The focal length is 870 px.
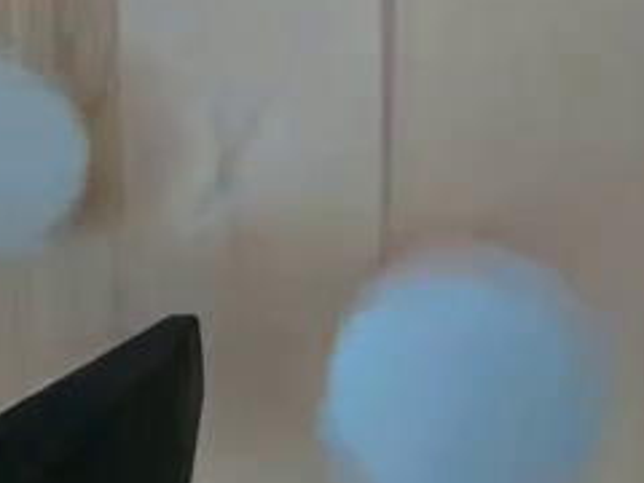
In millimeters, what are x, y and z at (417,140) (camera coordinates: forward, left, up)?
(139, -15, 16)

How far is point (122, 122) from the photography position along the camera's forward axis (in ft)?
0.473

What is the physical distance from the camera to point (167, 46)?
0.142m

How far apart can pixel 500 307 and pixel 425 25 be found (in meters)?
0.071

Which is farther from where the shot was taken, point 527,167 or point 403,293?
point 527,167

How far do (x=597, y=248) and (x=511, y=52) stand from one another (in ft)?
0.112

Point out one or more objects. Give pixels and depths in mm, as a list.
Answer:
- upright vial (465, 379): 80 mm

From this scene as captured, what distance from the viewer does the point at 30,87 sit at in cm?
12.5

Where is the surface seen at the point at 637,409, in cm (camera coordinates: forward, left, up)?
(13.9, -5.1, -2.7)

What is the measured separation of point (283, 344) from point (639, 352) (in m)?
0.058

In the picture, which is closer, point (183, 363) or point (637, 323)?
point (183, 363)

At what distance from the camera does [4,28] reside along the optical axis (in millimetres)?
145

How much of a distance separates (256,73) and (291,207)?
0.023 metres

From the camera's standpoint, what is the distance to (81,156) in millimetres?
138

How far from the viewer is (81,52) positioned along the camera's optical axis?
14.4 cm

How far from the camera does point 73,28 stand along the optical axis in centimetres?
14.4

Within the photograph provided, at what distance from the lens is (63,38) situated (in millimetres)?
144
